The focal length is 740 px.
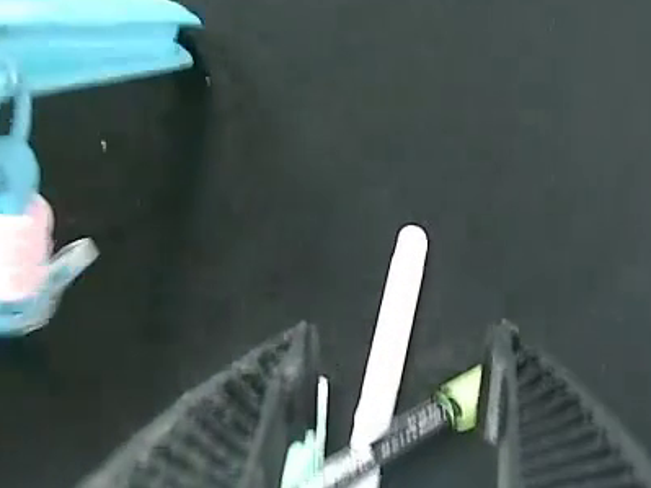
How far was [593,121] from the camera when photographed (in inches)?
13.24

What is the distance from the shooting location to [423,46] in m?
0.33

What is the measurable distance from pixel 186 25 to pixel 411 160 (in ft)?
0.35

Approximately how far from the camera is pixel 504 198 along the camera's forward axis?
313 mm

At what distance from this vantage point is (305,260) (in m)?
0.28

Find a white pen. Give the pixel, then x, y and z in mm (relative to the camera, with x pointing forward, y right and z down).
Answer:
[387, 337], at (279, 23, 35)

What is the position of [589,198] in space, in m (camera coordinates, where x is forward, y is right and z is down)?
(0.322, 0.117, -0.020)

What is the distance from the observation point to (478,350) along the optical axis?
287 millimetres

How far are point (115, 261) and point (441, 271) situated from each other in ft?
0.41

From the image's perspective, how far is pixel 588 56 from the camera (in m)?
0.35

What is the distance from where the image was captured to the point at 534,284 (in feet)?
0.99

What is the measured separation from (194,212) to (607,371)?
0.18 meters

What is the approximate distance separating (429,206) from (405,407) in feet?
0.27

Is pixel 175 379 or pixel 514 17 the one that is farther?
pixel 514 17

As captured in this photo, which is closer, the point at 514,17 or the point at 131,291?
the point at 131,291

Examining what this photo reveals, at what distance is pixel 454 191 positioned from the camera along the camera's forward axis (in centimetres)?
30.9

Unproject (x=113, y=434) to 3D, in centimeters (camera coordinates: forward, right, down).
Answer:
(25.1, -6.9, 6.3)
